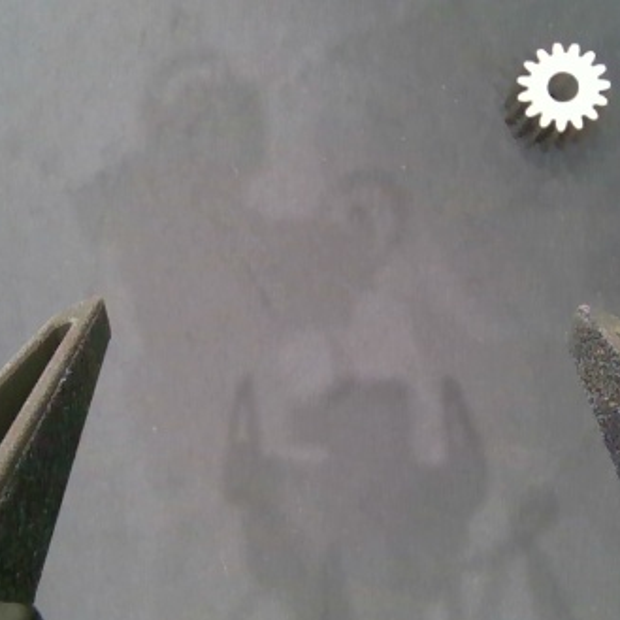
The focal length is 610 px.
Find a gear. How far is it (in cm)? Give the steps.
Pixel: (558, 100)
Edge pixels: (519, 78), (597, 108)
Apparent size = √((597 − 519)² + (108 − 78)²) = 84 px
Real size ≈ 3.9 cm
Depth = focal length × real size / apparent size = 610 × 3.9 / 84 = 28.3 cm
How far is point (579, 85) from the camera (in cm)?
28.8
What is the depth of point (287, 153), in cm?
32.3
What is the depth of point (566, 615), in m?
0.306
